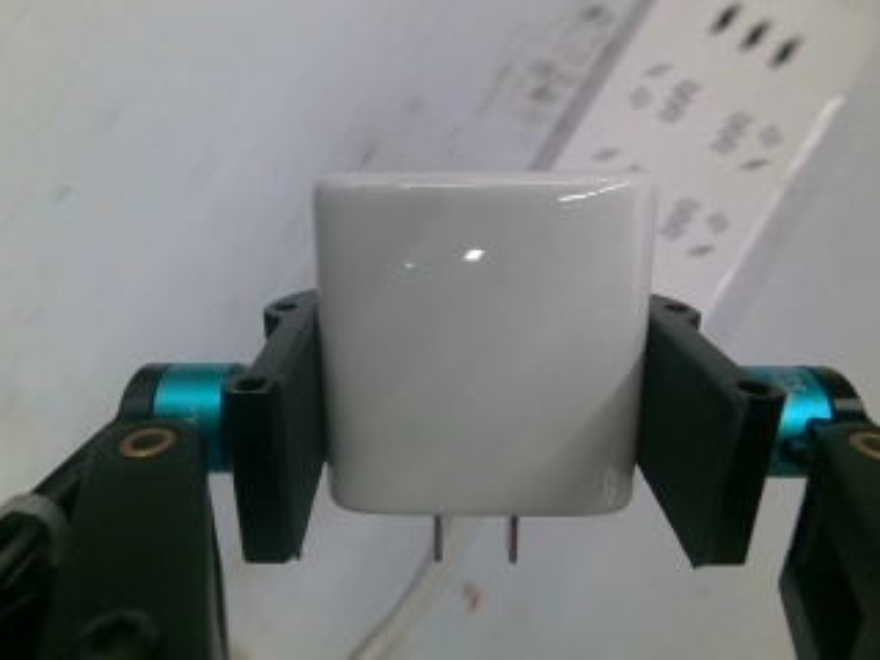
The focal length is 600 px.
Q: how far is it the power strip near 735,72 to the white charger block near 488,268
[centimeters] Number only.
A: 22.5
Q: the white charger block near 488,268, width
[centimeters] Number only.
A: 4.9
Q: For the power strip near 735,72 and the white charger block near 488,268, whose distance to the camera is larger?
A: power strip
